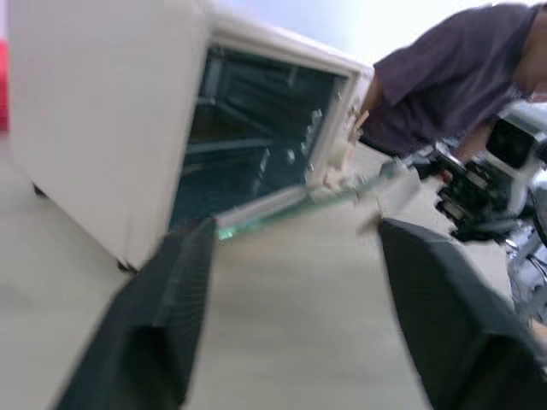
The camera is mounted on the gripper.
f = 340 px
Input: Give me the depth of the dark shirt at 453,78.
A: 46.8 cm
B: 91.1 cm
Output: B: 91.1 cm
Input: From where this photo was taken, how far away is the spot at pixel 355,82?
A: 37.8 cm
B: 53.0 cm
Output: A: 37.8 cm
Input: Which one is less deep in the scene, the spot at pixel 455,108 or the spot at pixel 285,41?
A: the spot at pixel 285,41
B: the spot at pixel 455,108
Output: A: the spot at pixel 285,41
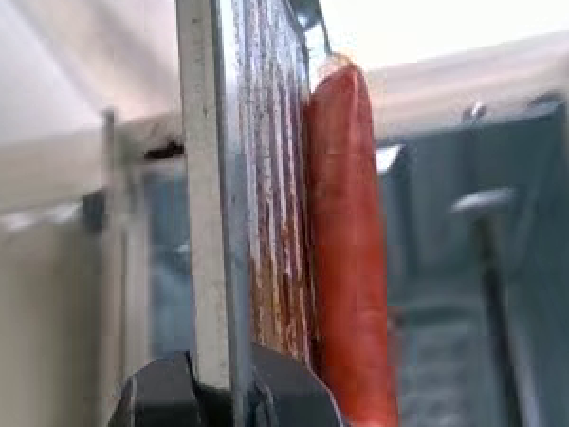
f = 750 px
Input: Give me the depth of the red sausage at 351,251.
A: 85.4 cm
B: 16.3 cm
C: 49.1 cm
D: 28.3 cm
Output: B: 16.3 cm
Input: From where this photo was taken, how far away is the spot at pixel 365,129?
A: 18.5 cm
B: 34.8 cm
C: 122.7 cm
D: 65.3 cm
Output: A: 18.5 cm
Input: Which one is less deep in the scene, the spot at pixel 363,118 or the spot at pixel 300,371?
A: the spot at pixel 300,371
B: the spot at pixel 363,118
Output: A: the spot at pixel 300,371
